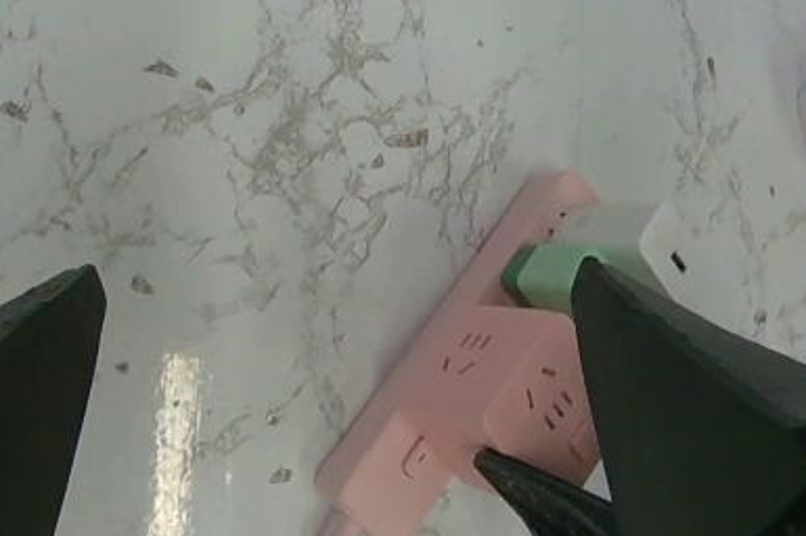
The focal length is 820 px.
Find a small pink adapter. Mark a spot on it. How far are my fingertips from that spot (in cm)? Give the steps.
Where the fingertips would meet: pixel (336, 287), depth ≈ 14.9 cm
Small pink adapter: pixel (488, 375), depth ≈ 32.7 cm
Forward = object depth − fingertip depth = 32.7 − 14.9 = 17.8 cm
Right of the fingertips ≈ 5.9 cm
Down from the fingertips ≈ 5.7 cm
Distance = √(forward² + right² + down²) = √(17.8² + 5.9² + 5.7²) = 19.6 cm
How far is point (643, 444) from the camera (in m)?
0.114
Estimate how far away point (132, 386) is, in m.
0.332
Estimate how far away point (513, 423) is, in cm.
31.2
